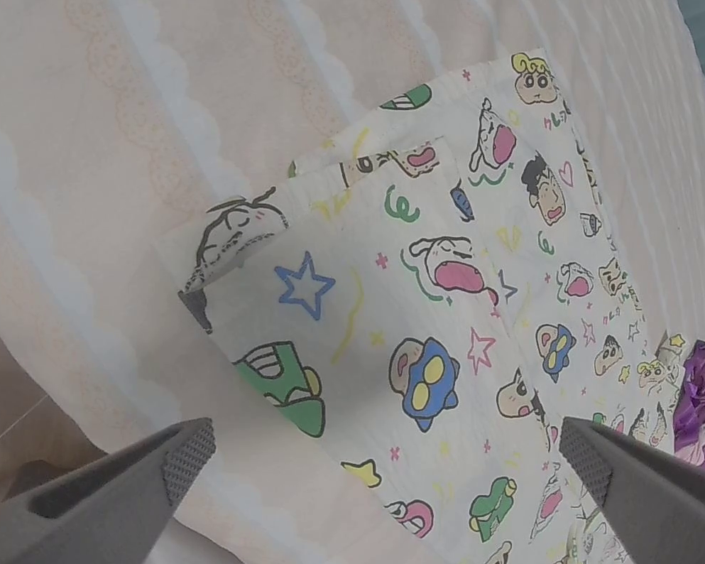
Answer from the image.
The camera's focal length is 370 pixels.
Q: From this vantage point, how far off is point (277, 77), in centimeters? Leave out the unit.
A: 15.7
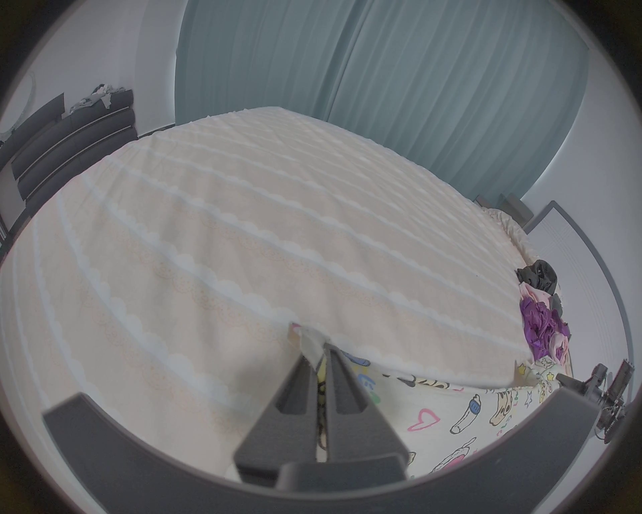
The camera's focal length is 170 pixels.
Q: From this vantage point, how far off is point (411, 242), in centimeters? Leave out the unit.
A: 28.5
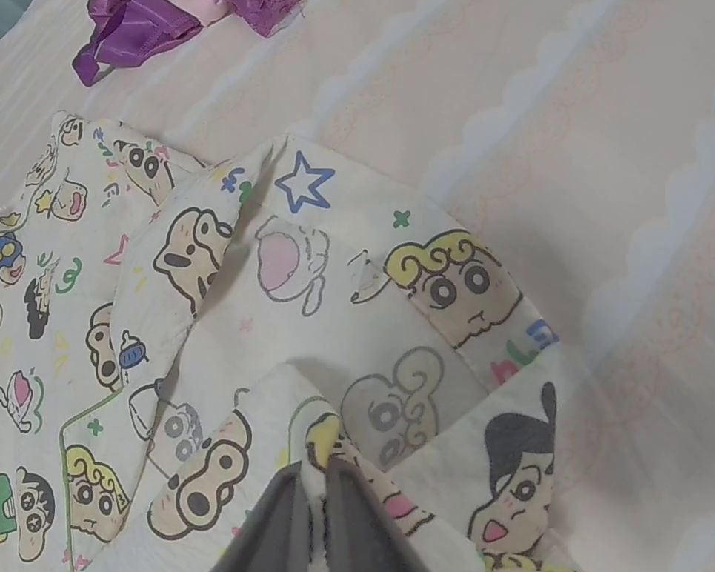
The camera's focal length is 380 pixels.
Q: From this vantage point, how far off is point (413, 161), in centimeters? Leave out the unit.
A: 15.3
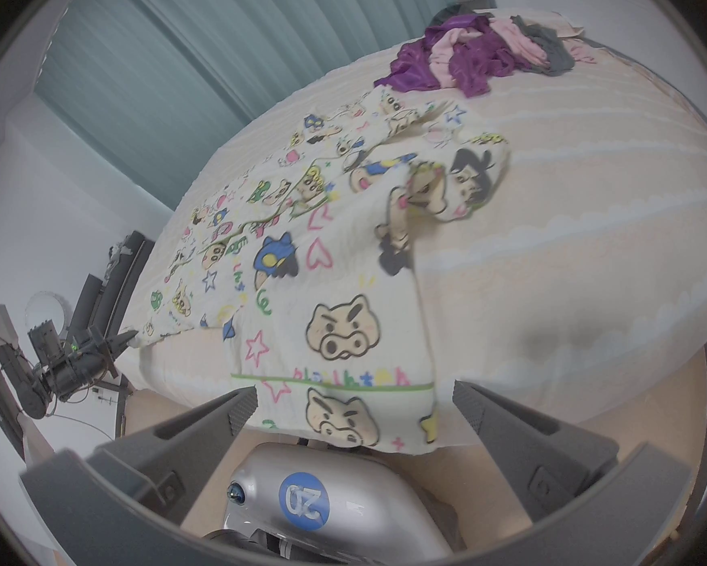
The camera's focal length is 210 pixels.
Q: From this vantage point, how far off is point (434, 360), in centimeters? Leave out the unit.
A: 10.3
